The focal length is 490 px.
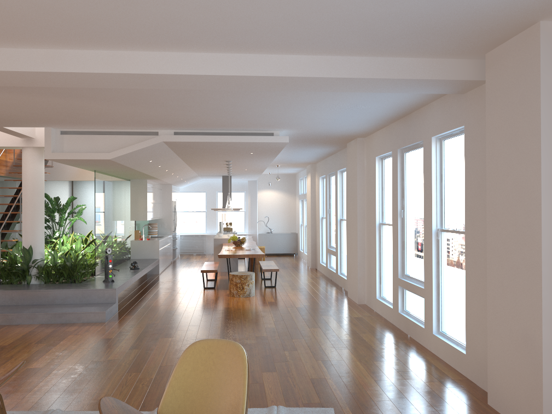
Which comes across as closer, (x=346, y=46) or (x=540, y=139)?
(x=540, y=139)

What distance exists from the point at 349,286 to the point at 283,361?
366cm

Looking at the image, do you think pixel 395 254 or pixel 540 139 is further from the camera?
pixel 395 254

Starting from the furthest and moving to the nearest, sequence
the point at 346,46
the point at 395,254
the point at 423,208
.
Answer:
the point at 395,254 → the point at 423,208 → the point at 346,46

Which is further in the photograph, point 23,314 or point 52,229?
point 52,229

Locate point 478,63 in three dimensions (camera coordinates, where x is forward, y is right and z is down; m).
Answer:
(4.02, 1.68, -1.19)

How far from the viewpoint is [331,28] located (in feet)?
10.8

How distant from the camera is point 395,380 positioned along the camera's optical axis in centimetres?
440

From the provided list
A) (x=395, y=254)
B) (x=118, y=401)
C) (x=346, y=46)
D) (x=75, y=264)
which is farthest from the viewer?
(x=75, y=264)

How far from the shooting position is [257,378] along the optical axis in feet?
14.7

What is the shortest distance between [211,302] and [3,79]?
5.08m

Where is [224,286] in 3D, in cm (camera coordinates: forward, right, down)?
(978, -105, 160)

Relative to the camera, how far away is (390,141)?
662cm

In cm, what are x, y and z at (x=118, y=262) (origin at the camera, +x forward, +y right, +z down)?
(1043, -338, 119)

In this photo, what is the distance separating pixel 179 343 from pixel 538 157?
13.9ft

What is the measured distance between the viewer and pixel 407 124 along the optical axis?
5.95 m

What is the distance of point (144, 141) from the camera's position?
6857 millimetres

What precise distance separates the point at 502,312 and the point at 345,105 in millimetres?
2734

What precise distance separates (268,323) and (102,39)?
14.2 feet

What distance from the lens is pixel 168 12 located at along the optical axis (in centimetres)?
303

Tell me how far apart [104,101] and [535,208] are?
417 centimetres

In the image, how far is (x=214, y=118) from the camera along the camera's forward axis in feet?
20.1

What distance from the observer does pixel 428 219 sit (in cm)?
534
